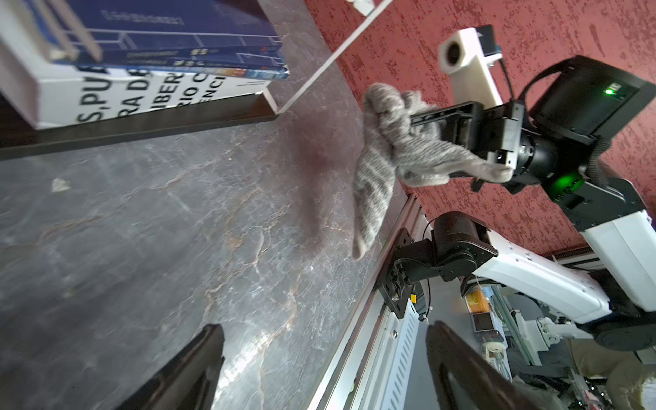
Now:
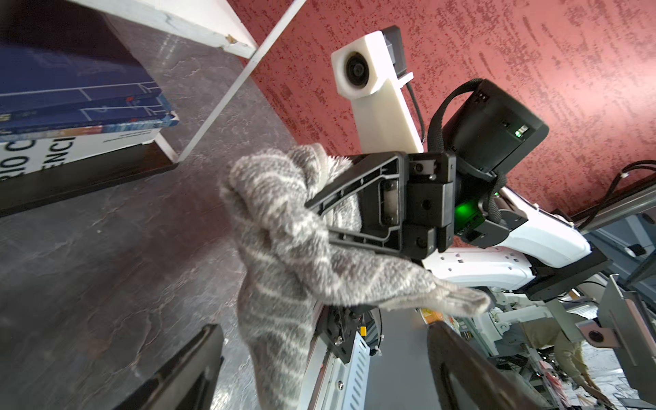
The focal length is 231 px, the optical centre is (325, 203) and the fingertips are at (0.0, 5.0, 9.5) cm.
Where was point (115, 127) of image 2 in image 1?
[252, 72]
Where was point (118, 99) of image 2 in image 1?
[257, 48]
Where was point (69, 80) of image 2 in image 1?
[233, 27]
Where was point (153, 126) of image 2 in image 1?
[271, 77]
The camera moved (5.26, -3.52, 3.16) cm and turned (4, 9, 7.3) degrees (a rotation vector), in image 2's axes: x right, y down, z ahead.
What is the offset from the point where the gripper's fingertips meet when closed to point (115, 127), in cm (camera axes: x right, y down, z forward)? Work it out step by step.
Same point in image 1: (252, 72)
Lens distortion: small
Without the rotation = (252, 72) rotated by (-4, -9, -7.3) degrees = (197, 97)
Disparity in x = 197 - 115 = 82 px
Pixels from centre = 197 - 325 = -128 px
Depth = (focal length · move right - pixels from centre · move ahead) / disparity = (231 · 5.26 - (-128) · 3.16) / 82 = (1215.06 - (-404.48)) / 82 = 1619.54 / 82 = 19.8 cm
Right of the camera ≈ -18.0 cm
Down from the camera ≈ -6.1 cm
From the fingertips = (right, down, depth) - fingertips = (-18.0, -6.1, 19.8) - (0.0, 5.0, 9.5) = (-18.0, -11.1, 10.3) cm
Between the fingers? no
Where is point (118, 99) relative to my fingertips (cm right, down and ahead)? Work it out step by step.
Same point in image 1: (257, 48)
Lens distortion: small
Without the rotation = (257, 48) rotated by (-4, -9, -7.3) degrees = (200, 73)
Disparity in x = 200 - 118 = 82 px
Pixels from centre = 200 - 325 = -125 px
Depth = (focal length · move right - pixels from centre · move ahead) / disparity = (231 · 5.26 - (-125) · 3.16) / 82 = (1215.06 - (-395)) / 82 = 1610.06 / 82 = 19.6 cm
Right of the camera ≈ -17.6 cm
Down from the camera ≈ -8.3 cm
From the fingertips = (right, down, depth) - fingertips = (-17.6, -8.3, 19.6) - (0.0, 5.0, 9.5) = (-17.6, -13.3, 10.1) cm
Between the fingers? no
